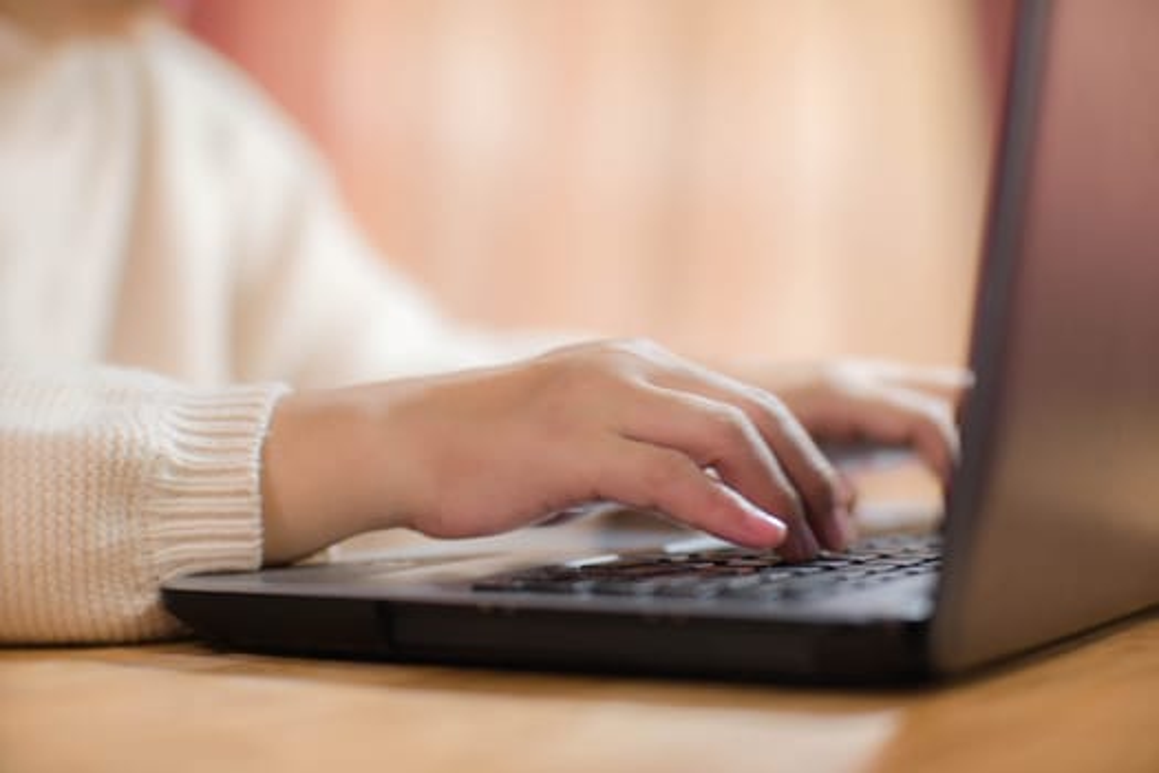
Along the camera's viewing axis, the laptop keyboard at (729, 570) is 69.6 cm out.
From where the picture was taken, the ribbed sweater cuff at (210, 482) is about 74.4 cm away.
